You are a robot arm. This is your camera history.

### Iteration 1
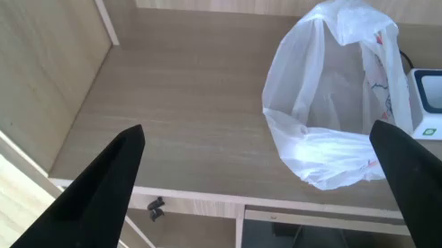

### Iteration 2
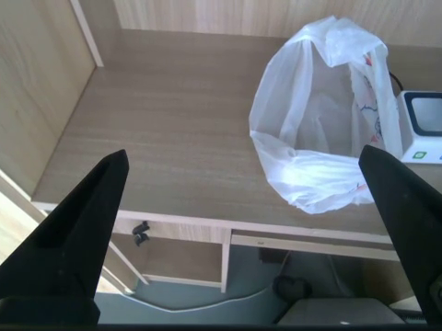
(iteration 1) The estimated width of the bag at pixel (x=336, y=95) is 22.5 centimetres.
